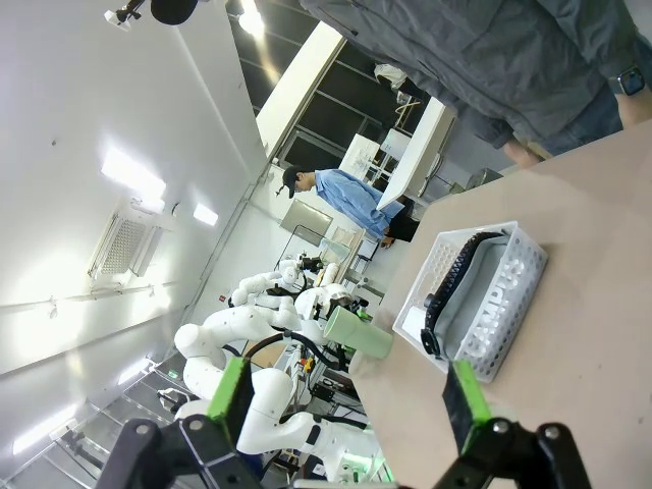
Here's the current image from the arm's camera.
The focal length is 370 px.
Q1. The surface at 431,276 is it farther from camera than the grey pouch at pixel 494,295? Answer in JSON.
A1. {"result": true}

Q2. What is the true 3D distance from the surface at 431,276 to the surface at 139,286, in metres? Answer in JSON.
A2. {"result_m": 3.36}

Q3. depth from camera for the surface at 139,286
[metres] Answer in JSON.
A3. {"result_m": 3.34}

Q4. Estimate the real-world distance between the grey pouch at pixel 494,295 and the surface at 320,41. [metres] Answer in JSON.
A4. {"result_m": 5.06}

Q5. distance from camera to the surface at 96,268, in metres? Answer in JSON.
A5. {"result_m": 2.33}

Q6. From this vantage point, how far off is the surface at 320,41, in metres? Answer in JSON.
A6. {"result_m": 4.51}

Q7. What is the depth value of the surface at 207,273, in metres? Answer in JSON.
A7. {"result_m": 5.04}

